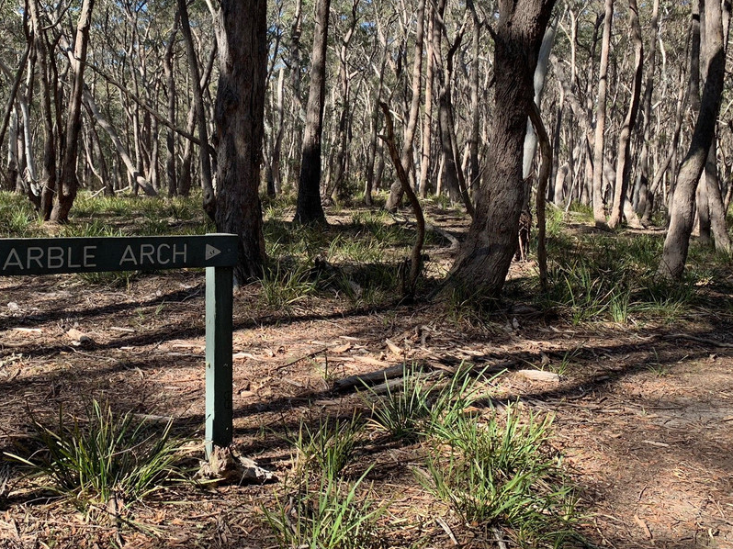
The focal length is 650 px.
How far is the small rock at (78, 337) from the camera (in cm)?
437.5
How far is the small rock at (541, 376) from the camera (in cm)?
402.3
